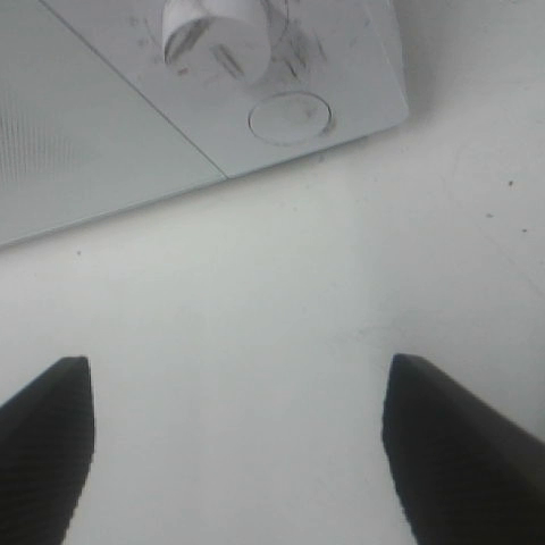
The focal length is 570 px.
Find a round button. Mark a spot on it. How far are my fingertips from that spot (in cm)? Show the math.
Where the fingertips would meet: pixel (236, 397), depth ≈ 12.0 cm
Round button: pixel (290, 118), depth ≈ 24.7 cm
Forward = object depth - fingertip depth = 24.7 - 12.0 = 12.7 cm
Right of the fingertips ≈ 2.4 cm
Down from the fingertips ≈ -8.9 cm
Total distance = √(forward² + right² + down²) = √(12.7² + 2.4² + (-8.9)²) = 15.7 cm
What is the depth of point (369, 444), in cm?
22.6
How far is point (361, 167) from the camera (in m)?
0.277
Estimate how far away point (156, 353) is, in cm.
29.0
